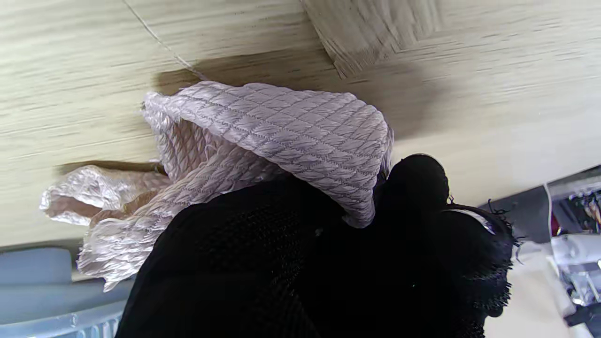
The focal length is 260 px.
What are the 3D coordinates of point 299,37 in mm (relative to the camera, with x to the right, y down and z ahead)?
(2, -34, 64)

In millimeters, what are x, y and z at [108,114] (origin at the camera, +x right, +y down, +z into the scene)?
(-57, -18, 79)

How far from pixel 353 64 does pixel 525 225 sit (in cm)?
64.0

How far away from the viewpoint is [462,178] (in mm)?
269

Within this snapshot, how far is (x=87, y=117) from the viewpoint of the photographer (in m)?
0.078

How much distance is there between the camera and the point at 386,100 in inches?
3.92

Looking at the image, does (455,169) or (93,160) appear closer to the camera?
(93,160)

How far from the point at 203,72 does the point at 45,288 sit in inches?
9.24

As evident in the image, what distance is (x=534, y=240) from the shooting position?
1.642ft

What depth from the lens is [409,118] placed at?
0.117m

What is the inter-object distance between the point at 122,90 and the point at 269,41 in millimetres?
43

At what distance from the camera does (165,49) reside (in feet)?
0.203

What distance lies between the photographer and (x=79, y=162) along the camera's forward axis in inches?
4.39

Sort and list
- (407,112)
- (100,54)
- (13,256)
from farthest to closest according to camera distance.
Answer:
(13,256) > (407,112) > (100,54)

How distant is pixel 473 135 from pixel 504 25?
0.313ft

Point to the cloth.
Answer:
(281, 136)

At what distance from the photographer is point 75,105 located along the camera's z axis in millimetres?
73

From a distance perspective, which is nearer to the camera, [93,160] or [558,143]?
[93,160]
